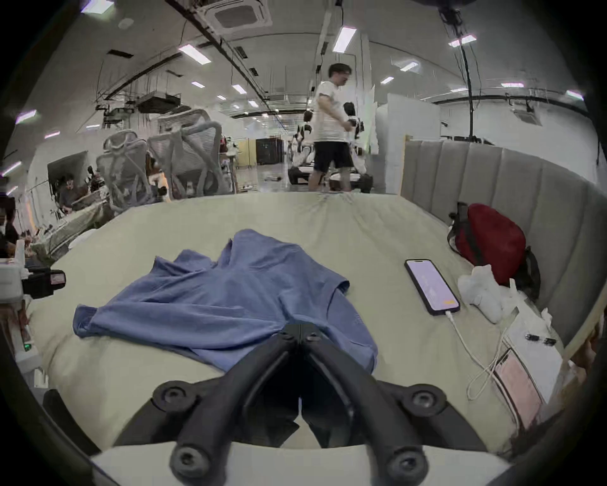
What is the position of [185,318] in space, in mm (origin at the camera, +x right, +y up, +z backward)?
(-166, -105, -205)

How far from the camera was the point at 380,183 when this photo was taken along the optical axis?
2.898 metres

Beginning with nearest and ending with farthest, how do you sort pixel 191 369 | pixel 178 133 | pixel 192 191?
pixel 191 369 < pixel 178 133 < pixel 192 191

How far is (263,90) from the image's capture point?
549.3 centimetres

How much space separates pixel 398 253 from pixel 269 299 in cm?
33.8

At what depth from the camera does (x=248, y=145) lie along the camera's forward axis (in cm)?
607.9

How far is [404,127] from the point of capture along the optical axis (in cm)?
215.8

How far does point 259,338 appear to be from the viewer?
18.8 centimetres

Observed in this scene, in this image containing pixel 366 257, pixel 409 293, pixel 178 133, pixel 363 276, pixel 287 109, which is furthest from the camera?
pixel 287 109

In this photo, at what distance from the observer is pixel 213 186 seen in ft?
3.733

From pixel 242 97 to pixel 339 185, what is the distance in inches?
255.23

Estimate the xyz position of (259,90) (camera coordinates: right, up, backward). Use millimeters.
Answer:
(-1817, 6256, -5461)

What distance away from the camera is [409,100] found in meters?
1.894

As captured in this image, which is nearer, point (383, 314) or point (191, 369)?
point (191, 369)

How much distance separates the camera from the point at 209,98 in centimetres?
498.4

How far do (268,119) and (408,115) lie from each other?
5.829m

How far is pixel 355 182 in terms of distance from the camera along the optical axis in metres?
2.549

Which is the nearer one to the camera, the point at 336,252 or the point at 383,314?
the point at 383,314

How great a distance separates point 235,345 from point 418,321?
11.00 inches

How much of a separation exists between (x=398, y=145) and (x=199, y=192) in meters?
2.824

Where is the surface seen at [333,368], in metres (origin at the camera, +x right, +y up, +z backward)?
(0.012, -0.053, -0.063)

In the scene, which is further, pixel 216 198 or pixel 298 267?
pixel 216 198

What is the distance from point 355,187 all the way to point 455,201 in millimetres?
2218
